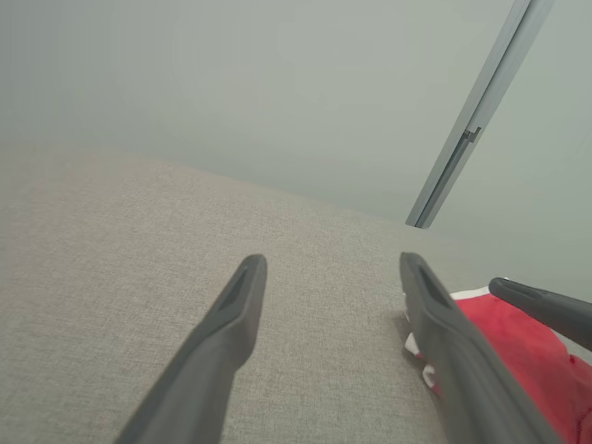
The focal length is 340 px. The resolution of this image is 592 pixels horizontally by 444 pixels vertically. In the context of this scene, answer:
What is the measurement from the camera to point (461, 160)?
0.724 m

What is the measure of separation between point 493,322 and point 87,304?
27.9 centimetres

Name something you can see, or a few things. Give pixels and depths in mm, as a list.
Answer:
- garment (537,362): 218 mm

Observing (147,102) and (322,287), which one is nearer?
(322,287)

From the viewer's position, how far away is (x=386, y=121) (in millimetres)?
677

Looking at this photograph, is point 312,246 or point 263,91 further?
point 263,91

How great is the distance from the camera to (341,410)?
0.651 feet

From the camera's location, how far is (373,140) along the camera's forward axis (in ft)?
2.286

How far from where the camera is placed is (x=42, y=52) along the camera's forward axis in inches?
24.60

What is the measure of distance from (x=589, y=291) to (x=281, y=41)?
25.72 inches

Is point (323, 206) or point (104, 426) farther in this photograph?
point (323, 206)

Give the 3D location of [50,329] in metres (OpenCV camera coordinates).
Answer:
(-0.138, 0.061, 0.204)

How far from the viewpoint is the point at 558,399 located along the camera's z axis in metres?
0.197

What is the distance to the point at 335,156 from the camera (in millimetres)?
715

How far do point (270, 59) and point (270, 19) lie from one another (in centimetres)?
6.6

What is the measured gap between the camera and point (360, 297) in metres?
0.286

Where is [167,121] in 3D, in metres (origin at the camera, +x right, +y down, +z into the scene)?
(-0.247, -0.195, 0.683)

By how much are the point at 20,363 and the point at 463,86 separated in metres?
0.745
